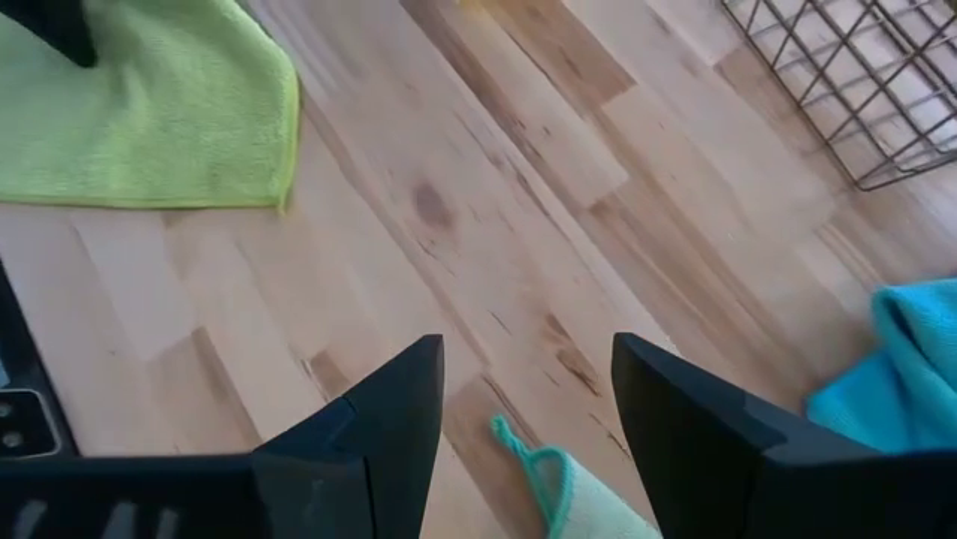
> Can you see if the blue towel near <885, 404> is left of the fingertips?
No
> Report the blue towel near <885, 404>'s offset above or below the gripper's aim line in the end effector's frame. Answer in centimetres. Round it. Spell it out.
Nine centimetres down
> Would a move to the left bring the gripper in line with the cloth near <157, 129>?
Yes
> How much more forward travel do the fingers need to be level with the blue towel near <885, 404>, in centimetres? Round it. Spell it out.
Ten centimetres
